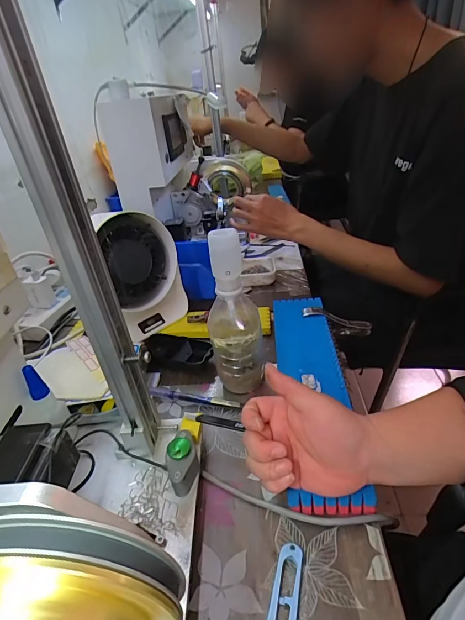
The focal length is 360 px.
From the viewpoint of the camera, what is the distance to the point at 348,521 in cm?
32.5

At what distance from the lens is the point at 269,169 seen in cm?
144.6

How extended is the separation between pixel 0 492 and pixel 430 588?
0.388 metres

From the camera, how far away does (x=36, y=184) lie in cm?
24.5

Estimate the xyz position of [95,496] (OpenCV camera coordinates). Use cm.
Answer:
(-13.7, 18.6, 36.0)

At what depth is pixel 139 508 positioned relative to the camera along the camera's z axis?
343 mm

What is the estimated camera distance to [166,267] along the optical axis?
0.613 m

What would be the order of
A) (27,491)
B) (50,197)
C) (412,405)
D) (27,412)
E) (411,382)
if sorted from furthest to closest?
1. (411,382)
2. (27,412)
3. (412,405)
4. (50,197)
5. (27,491)

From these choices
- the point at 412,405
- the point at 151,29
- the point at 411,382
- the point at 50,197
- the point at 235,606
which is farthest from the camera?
the point at 151,29

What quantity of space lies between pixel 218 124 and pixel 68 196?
82.1 cm

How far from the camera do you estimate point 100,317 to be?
30.6 cm

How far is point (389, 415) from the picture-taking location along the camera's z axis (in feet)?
1.078

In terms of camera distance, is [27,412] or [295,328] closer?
[27,412]

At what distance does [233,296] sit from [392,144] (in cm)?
66.3

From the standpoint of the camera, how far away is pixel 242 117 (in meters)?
1.864

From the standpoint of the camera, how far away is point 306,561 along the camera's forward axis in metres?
0.311

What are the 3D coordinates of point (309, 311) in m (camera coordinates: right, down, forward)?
(0.123, 0.003, 0.579)

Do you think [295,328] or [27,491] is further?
[295,328]

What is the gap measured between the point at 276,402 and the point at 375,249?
41.3cm

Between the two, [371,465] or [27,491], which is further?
[371,465]

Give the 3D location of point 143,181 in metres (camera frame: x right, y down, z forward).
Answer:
(-0.178, -0.256, 0.720)

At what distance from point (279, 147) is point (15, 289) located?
0.897 m

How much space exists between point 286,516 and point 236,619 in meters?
0.089
